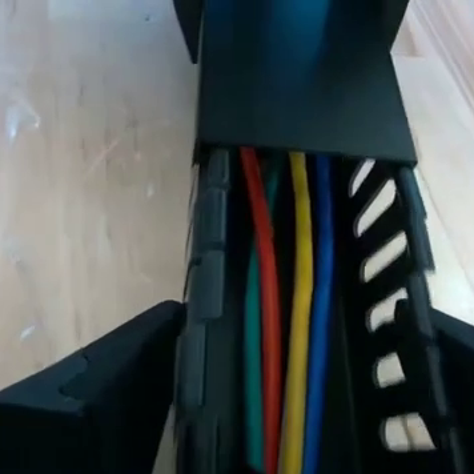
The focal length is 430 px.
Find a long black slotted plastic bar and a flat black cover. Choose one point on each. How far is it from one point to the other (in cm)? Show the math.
Long black slotted plastic bar: at (397, 266), depth ≈ 9.5 cm
Flat black cover: at (297, 73), depth ≈ 10.6 cm
Gap across the image ≈ 5.2 cm
Depth gap = 10.6 - 9.5 = 1.1 cm
Distance = sqrt(gap across the image^2 + depth gap^2) = sqrt(5.2^2 + 1.1^2) = 5.3 cm
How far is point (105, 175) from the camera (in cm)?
13.3
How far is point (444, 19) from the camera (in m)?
0.227
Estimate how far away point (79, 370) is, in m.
0.066
